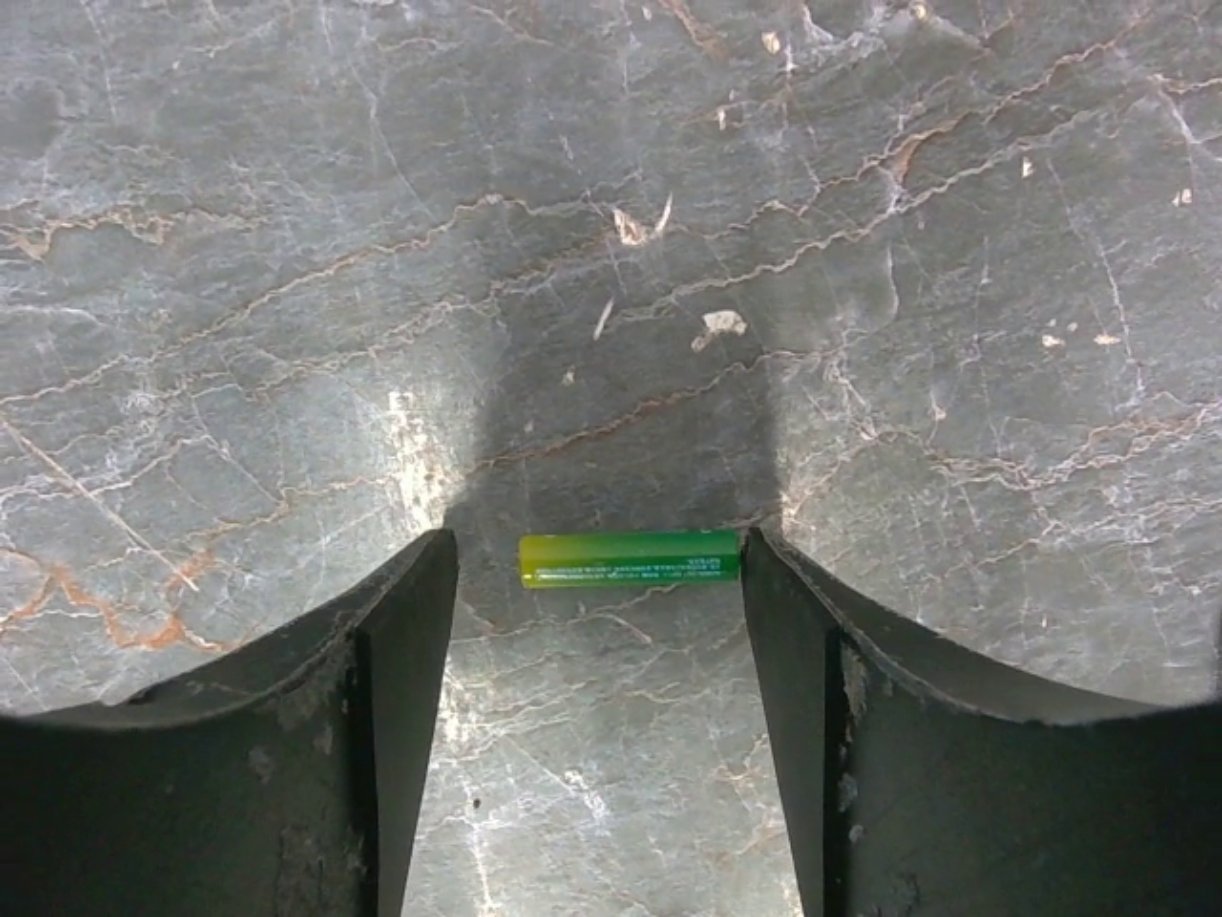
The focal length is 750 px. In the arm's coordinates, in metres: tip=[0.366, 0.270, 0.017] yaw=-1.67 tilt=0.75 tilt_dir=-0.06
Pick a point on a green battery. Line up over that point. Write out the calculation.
Green battery: pixel (592, 558)
Where the gripper would land: (596, 550)
Error right in the picture ≈ -0.001 m
Error up in the picture ≈ -0.002 m
Picture right, in the arm's axes = (cos(yaw), sin(yaw)) = (cos(-1.67), sin(-1.67)) = (-0.099, -0.995)
Picture up, in the arm's axes = (-sin(yaw), cos(yaw)) = (0.995, -0.099)
Move = error right × picture right + error up × picture up = -0.001 × (-0.099, -0.995) + (-0.002) × (0.995, -0.099) = (-0.002, 0.001) m
New position = tip + move = (0.366, 0.270) + (-0.002, 0.001) = (0.364, 0.271) m
Distance to move = √((-0.002)² + 0.001²) = 0.002 m
Lined up before the move (within 0.02 m)? 0.002 < 0.02, so yes
